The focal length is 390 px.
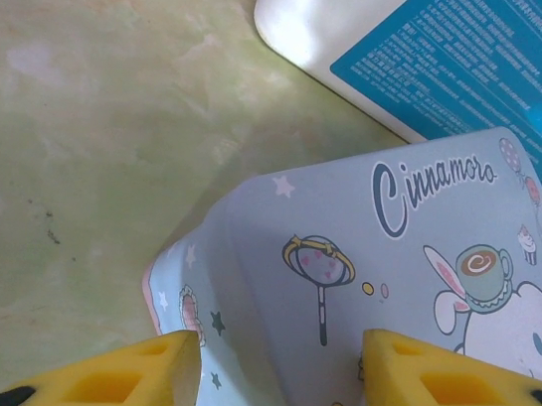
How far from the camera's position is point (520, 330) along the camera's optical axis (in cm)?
12.9

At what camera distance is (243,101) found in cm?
20.1

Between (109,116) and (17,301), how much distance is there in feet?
0.252

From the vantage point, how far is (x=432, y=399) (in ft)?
0.193

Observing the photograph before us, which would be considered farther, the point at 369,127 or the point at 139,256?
the point at 369,127

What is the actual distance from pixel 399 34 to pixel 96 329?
18.4cm

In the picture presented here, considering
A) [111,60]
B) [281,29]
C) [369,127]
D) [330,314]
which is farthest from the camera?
[369,127]

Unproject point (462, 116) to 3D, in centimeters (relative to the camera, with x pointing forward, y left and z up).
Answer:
(22.9, -11.4, 5.1)

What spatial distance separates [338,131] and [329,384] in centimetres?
17.4

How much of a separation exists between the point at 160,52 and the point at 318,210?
0.128m

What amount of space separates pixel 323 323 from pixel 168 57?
0.148 metres

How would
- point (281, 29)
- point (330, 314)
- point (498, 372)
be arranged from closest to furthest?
point (498, 372) < point (330, 314) < point (281, 29)

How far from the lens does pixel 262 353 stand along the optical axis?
85mm

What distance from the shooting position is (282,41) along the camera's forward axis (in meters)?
0.213

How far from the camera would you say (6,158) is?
13.3 cm

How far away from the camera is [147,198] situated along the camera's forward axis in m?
0.156

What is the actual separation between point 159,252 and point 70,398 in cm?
9.0

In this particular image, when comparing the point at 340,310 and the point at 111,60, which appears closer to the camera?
the point at 340,310

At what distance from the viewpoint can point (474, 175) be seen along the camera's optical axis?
146 mm

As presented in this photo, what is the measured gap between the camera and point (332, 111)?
238 mm

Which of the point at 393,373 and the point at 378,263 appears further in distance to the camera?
the point at 378,263

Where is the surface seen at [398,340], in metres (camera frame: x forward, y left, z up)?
(0.078, -0.026, -0.028)

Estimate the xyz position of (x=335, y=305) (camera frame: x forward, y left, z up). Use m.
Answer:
(0.093, -0.015, -0.024)
